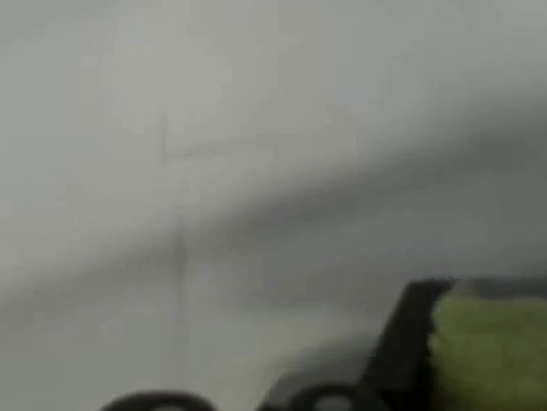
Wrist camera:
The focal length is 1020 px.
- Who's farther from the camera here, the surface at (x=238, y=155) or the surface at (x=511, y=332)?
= surface at (x=238, y=155)
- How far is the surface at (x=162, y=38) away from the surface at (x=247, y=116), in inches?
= 0.8
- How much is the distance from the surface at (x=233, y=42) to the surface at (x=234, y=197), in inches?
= 1.0
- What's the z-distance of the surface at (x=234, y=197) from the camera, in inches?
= 6.7
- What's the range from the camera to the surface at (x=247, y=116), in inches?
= 6.7
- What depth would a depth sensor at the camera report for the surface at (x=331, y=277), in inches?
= 6.6
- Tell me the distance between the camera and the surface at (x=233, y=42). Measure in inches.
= 6.6
